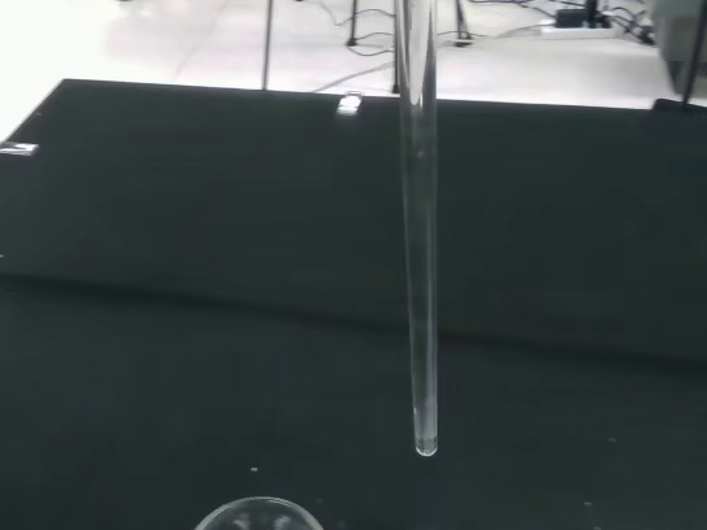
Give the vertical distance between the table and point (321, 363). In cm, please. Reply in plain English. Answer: Point (321, 363) is 0.0 centimeters above the table.
